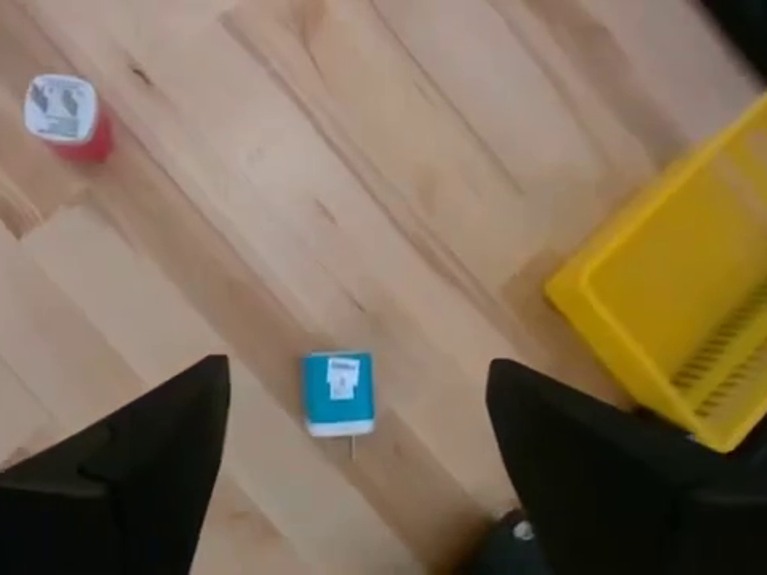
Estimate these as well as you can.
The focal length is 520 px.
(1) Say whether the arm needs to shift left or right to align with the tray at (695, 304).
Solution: right
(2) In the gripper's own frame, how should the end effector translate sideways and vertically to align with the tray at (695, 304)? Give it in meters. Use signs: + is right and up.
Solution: (0.223, -0.062)
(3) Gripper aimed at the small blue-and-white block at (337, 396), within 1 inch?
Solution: No.
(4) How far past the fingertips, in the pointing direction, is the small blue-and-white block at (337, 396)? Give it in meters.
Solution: 0.117
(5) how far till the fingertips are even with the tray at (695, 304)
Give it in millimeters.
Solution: 195
